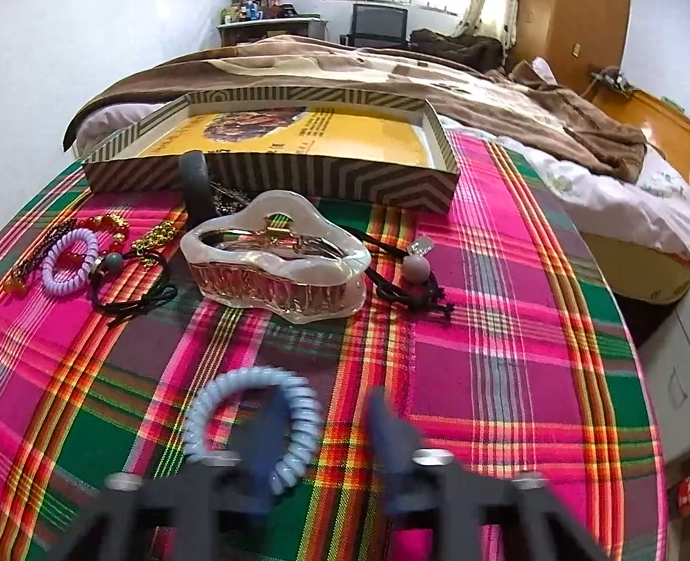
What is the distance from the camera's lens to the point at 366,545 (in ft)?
0.280

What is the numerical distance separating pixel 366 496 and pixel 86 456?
12.0cm

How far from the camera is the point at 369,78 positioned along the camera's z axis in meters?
0.809

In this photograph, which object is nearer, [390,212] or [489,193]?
[390,212]

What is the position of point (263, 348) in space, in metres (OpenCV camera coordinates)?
(-0.037, 0.030, 0.142)

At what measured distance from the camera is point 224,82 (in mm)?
684

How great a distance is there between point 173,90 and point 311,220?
71.6 cm

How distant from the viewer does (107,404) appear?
0.363 feet

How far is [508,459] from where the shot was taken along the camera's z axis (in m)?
0.110

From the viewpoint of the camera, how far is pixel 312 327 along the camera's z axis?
15.2 centimetres

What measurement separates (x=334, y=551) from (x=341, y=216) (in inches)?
7.52

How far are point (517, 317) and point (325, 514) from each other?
0.469 feet

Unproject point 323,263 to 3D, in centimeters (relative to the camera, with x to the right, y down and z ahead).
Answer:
(-0.8, -0.7, 12.8)

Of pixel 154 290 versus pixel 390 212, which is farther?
pixel 390 212

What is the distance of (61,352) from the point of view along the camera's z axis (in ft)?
0.408

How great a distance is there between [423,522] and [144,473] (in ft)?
0.344

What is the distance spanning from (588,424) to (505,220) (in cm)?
16.9

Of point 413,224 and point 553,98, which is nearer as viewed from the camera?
point 413,224

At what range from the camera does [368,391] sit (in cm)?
13.0

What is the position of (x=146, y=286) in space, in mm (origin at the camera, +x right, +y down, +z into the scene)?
(-113, 1, 163)

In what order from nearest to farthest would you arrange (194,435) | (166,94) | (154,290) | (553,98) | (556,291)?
(194,435)
(154,290)
(556,291)
(166,94)
(553,98)

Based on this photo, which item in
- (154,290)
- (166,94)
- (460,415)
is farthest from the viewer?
(166,94)

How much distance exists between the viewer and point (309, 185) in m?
0.226
